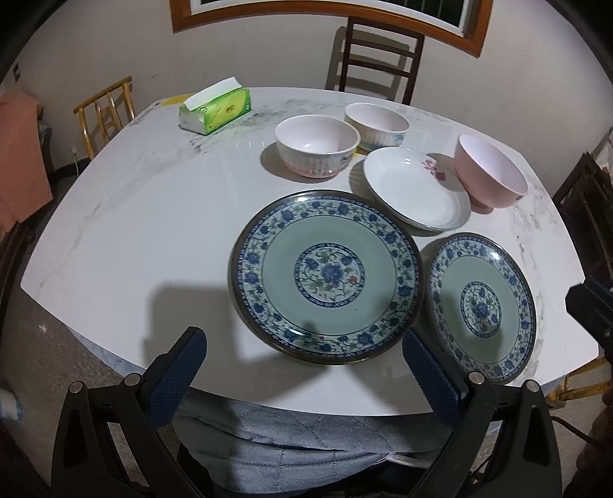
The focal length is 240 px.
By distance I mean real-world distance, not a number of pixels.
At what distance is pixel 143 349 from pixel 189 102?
0.425 metres

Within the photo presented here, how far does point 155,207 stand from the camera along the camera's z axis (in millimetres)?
292

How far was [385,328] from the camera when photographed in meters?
0.205

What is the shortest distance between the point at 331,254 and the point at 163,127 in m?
0.521

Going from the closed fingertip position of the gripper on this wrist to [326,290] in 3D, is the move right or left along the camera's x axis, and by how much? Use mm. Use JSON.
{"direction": "right", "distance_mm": 22}

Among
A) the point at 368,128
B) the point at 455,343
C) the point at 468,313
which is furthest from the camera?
the point at 368,128

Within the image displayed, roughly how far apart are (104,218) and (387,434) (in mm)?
498

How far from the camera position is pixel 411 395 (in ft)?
0.601

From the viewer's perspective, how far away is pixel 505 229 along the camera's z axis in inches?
11.84

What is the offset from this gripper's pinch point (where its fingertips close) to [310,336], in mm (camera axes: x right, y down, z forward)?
(4, 33, 73)

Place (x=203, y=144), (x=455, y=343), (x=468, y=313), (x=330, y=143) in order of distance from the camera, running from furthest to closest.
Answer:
(x=203, y=144) → (x=330, y=143) → (x=468, y=313) → (x=455, y=343)

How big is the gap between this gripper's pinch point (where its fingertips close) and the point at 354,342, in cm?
9.0

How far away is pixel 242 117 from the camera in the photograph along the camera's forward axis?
427 millimetres

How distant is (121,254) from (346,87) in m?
1.194

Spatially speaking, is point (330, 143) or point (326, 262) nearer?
point (326, 262)

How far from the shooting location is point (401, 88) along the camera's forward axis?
35.36 inches

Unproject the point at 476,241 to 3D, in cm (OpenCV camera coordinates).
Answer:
(23.0, -2.6, 25.7)

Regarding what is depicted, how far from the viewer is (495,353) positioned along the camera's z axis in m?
0.192

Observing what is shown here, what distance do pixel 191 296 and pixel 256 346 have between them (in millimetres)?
88

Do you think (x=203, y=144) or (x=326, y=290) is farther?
(x=203, y=144)

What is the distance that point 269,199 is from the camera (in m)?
0.300

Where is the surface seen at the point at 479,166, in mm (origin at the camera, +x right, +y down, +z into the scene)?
(248, -133, 248)

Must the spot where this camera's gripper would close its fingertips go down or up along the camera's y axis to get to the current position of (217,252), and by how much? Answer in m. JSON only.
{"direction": "up", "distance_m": 0.044}

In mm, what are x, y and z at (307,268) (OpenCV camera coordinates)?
(2, 8, 243)

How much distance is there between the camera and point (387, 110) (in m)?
0.354

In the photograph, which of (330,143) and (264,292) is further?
(330,143)

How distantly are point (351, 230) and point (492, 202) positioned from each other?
24.7cm
